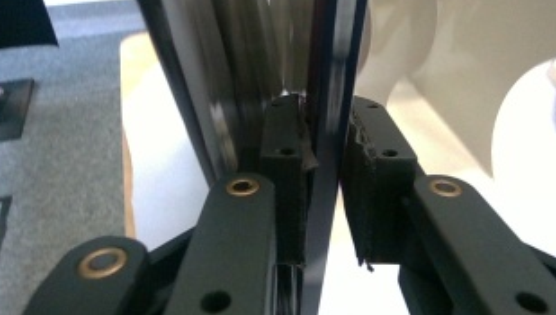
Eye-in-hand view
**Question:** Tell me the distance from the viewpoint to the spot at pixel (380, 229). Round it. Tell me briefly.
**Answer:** Close to 8 cm.

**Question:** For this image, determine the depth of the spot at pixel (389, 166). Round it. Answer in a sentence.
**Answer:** It's roughly 8 cm from the lens.

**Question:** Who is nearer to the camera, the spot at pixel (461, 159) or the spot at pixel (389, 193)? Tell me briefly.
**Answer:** The spot at pixel (389, 193), I think.

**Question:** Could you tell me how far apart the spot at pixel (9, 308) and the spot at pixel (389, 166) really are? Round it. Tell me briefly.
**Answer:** approx 102 cm

